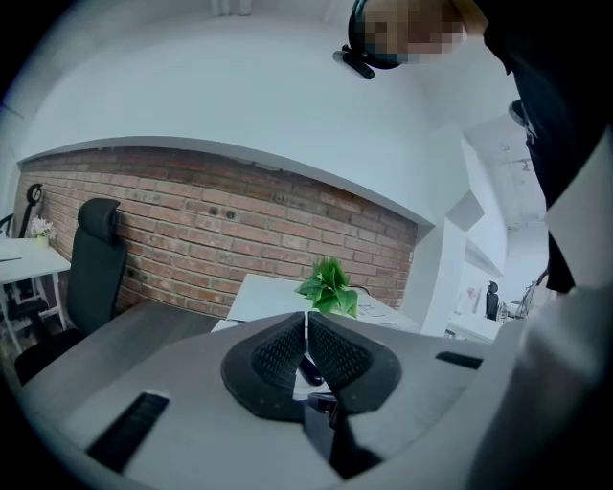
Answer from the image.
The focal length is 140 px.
As far as I can tell, the brick wall at (x=211, y=230) is 519 mm from the camera.
The real-world distance between point (x=422, y=188) and the brick wall at (x=211, y=230) is approximately 1074 mm.
The distance separating point (x=265, y=167) and point (x=414, y=129) is roughly 948 mm.
The range from the camera to point (x=433, y=218) is 684 mm.
Relative to the camera, point (x=265, y=167) sits at a depth of 557 mm.
Weighing point (x=289, y=126) against point (x=391, y=267) for camera distance, the nearer is point (x=289, y=126).
From where the picture was taken, point (x=422, y=188) is about 649 mm away.
